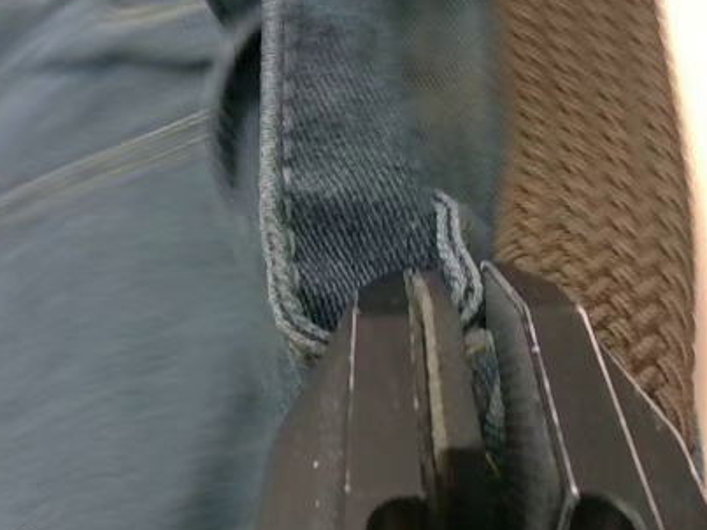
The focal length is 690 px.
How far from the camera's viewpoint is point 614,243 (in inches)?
4.57

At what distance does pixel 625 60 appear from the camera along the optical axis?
0.480 ft

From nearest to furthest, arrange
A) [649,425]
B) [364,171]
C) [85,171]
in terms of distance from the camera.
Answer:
[649,425], [364,171], [85,171]

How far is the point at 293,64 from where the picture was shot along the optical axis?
127 mm

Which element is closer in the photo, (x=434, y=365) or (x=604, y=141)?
(x=434, y=365)

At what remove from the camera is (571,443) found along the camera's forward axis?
59 millimetres

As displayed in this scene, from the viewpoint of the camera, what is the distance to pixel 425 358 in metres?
0.070

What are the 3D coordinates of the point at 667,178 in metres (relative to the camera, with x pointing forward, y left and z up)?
(0.131, -0.061, 0.017)

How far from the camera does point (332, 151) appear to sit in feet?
0.381

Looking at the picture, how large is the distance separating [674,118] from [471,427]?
0.108 m

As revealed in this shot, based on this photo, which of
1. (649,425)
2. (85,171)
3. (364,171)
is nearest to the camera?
(649,425)

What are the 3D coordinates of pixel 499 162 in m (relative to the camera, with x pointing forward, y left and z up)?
(0.126, -0.027, 0.019)

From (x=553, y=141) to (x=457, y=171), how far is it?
22 millimetres

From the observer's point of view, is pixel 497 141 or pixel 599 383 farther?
pixel 497 141

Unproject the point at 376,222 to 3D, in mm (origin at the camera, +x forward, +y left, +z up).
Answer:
(109, -4, 7)

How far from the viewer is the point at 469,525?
62mm

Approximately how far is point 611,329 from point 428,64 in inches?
2.67

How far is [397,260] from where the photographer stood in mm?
106

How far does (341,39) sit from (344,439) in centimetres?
9.8

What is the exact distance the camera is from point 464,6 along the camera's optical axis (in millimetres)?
155

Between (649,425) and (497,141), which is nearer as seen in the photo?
(649,425)

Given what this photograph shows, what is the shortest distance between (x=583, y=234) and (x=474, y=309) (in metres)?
0.041

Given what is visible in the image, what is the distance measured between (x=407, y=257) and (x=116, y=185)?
0.391 ft
